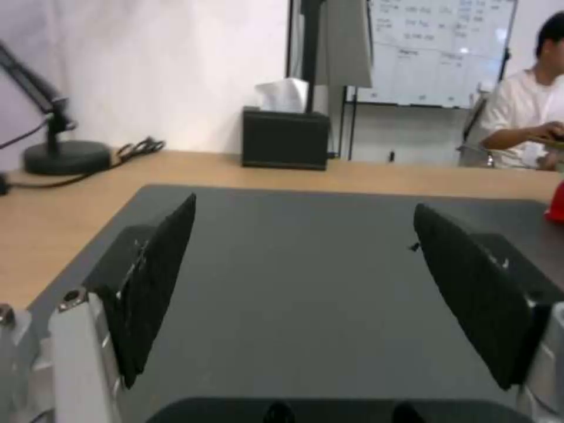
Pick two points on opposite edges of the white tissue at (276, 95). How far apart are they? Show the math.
Physical size: about 11.6 cm
Edges: (257, 95), (306, 95)
Apparent size = 306 - 257 = 49 px
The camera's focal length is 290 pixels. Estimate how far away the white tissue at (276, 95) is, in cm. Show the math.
Depth = focal length * physical size / apparent size = 290 * 11.6 / 49 = 68.7 cm
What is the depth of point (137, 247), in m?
0.091
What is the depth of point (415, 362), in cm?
22.3
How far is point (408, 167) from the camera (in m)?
0.754
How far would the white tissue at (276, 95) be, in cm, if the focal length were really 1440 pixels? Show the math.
Depth = focal length * physical size / apparent size = 1440 * 11.6 / 49 = 340.9 cm
